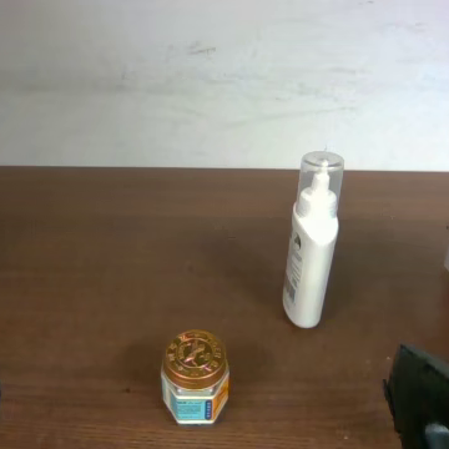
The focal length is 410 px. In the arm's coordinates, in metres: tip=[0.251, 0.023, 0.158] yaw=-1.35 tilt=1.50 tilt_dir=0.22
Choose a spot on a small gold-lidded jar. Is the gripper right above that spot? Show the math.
Small gold-lidded jar: at (193, 373)
Spot straight below the gripper: below the picture
Offset right in the picture ≈ -0.003 m
Offset up in the picture ≈ 0.103 m
Picture right, in the arm's axes = (cos(yaw), sin(yaw)) = (cos(-1.35), sin(-1.35)) = (0.219, -0.976)
Picture up, in the arm's axes = (-sin(yaw), cos(yaw)) = (0.976, 0.219)
Move = offset right · picture right + offset up · picture up = -0.003 · (0.219, -0.976) + 0.103 · (0.976, 0.219) = (0.100, 0.025) m
Goal = tip + move = (0.251, 0.023) + (0.100, 0.025) = (0.351, 0.048) m
Length of the move = √(0.100² + 0.025²) = 0.103 m
Lined up (within 0.02 m)? 0.103 ≥ 0.02, so no
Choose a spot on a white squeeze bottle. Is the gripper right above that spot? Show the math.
White squeeze bottle: at (313, 237)
Spot straight below the gripper: below the picture
Offset right in the picture ≈ 0.083 m
Offset up in the picture ≈ 0.187 m
Picture right, in the arm's axes = (cos(yaw), sin(yaw)) = (cos(-1.35), sin(-1.35)) = (0.219, -0.976)
Picture up, in the arm's axes = (-sin(yaw), cos(yaw)) = (0.976, 0.219)
Move = offset right · picture right + offset up · picture up = 0.083 · (0.219, -0.976) + 0.187 · (0.976, 0.219) = (0.201, -0.040) m
Goal = tip + move = (0.251, 0.023) + (0.201, -0.040) = (0.452, -0.017) m
Length of the move = √(0.201² + (-0.040)²) = 0.205 m
Lined up (within 0.02 m)? 0.205 ≥ 0.02, so no
